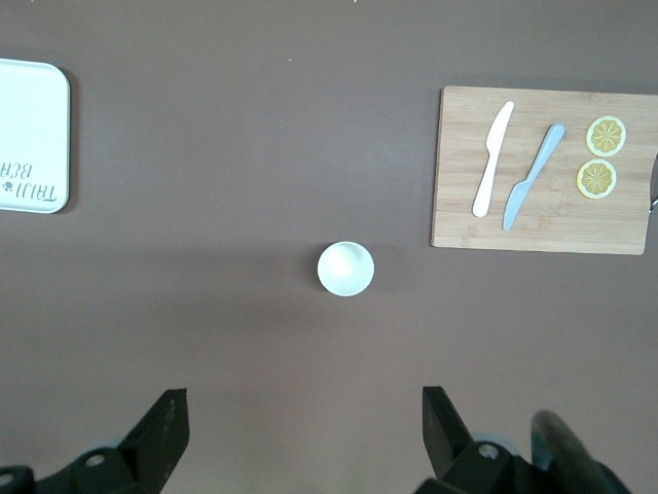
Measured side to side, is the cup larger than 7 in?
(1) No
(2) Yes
(1) No
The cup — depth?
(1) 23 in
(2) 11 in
(1) 23 in
